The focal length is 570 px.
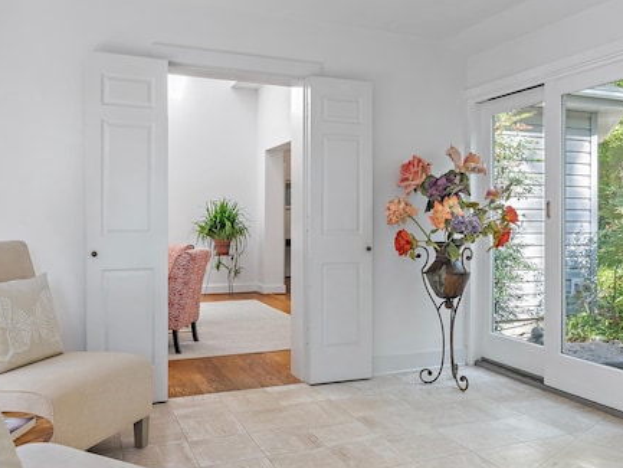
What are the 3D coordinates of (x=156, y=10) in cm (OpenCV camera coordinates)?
(-97, -139, 354)

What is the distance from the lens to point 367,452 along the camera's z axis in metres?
2.71

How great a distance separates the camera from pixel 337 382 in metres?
3.92

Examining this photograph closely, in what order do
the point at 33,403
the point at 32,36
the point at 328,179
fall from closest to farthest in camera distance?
the point at 33,403 → the point at 32,36 → the point at 328,179

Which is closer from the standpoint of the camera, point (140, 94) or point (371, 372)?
point (140, 94)

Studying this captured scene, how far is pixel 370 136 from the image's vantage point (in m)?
4.00

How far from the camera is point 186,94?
8239mm

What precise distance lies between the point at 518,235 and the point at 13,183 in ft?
10.9

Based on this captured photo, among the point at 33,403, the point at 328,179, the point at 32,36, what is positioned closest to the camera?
the point at 33,403

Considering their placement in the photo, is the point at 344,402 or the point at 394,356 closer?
the point at 344,402

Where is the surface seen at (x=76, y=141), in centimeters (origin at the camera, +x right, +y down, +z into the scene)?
(-139, -55, 337)

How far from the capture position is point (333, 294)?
3.91 meters

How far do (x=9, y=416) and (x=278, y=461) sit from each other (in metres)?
1.21

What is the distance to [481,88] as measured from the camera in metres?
4.25

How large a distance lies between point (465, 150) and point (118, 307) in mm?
2756

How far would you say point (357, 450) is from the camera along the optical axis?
274cm

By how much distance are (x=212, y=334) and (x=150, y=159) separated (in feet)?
8.14

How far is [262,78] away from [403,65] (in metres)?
1.09

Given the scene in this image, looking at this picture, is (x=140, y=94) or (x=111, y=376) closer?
(x=111, y=376)

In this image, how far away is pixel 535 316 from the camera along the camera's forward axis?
12.9 feet

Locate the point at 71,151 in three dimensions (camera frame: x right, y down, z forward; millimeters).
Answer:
(-1425, -486, 3360)

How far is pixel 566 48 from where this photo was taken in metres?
3.54

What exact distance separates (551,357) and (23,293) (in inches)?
122
